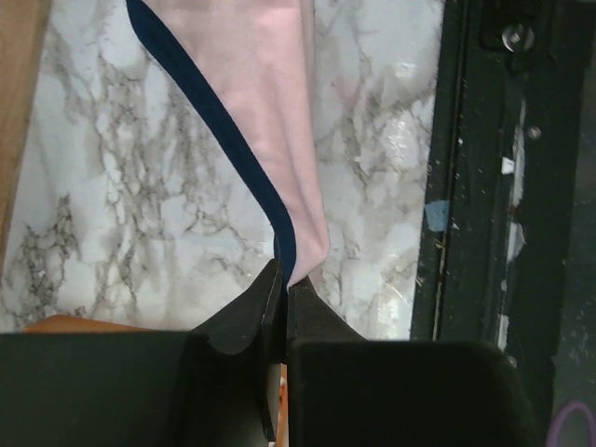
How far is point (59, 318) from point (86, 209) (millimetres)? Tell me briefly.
approx 117 mm
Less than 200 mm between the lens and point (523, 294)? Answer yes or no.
no
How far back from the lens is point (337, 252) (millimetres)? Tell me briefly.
382 mm, roughly.
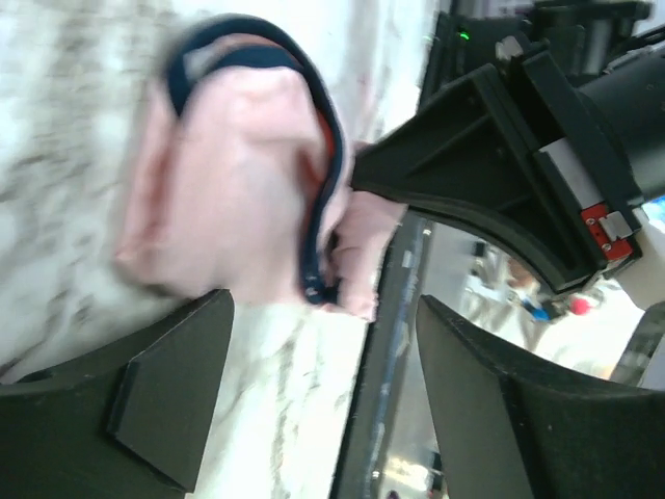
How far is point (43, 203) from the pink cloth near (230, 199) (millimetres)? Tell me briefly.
approx 56 mm
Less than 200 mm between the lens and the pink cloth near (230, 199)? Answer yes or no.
yes
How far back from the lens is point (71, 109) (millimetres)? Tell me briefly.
94 mm, roughly.
